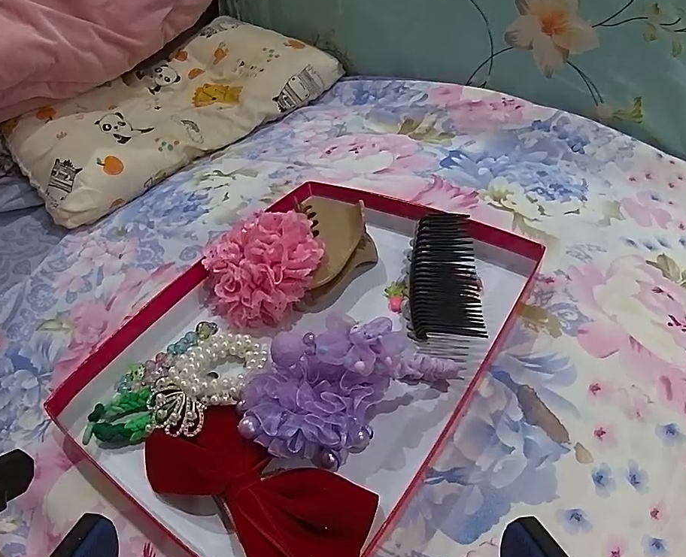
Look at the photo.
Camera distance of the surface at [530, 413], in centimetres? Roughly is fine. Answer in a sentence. Relative to the camera, the surface at [530, 413] sits at a depth of 24 cm.
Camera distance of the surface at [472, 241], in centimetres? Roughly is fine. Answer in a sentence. Relative to the camera, the surface at [472, 241] sits at a depth of 34 cm.
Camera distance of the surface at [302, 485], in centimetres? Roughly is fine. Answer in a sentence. Relative to the camera, the surface at [302, 485] sits at a depth of 20 cm.
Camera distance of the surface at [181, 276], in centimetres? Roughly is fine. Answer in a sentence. Relative to the camera, the surface at [181, 276] sits at a depth of 32 cm.
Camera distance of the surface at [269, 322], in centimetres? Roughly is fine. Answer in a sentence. Relative to the camera, the surface at [269, 322] sits at a depth of 31 cm.
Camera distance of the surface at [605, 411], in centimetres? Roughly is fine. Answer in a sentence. Relative to the camera, the surface at [605, 411] sits at a depth of 24 cm.
